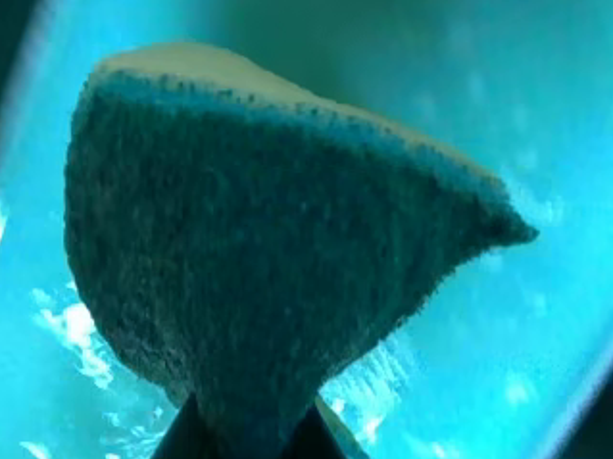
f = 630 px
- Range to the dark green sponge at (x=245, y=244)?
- 7.9 cm
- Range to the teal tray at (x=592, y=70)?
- 16.0 cm
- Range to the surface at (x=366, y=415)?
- 18.4 cm
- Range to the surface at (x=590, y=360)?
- 18.4 cm
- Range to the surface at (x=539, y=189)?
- 16.8 cm
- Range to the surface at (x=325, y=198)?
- 7.9 cm
